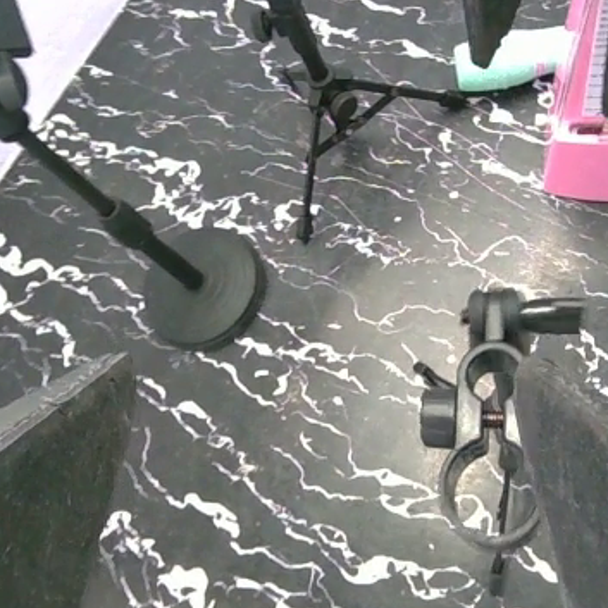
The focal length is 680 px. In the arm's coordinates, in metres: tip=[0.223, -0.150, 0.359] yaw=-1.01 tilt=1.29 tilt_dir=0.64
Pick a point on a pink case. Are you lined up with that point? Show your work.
Pink case: at (591, 166)
Spot straight below the gripper: (464, 511)
Gap right in the image: about 0.110 m
Gap up in the image: about 0.228 m
Image right, in the arm's axes = (cos(yaw), sin(yaw)) = (cos(-1.01), sin(-1.01)) = (0.532, -0.847)
Image up, in the arm's axes = (-sin(yaw), cos(yaw)) = (0.847, 0.532)
Move = gap right * image right + gap up * image up = 0.110 * (0.532, -0.847) + 0.228 * (0.847, 0.532) = (0.252, 0.028) m
Target = tip + move = (0.223, -0.150) + (0.252, 0.028) = (0.475, -0.122) m
Distance to move = sqrt(0.252^2 + 0.028^2) = 0.254 m
Lined up (within 0.02 m)? 0.254 >= 0.02, so no
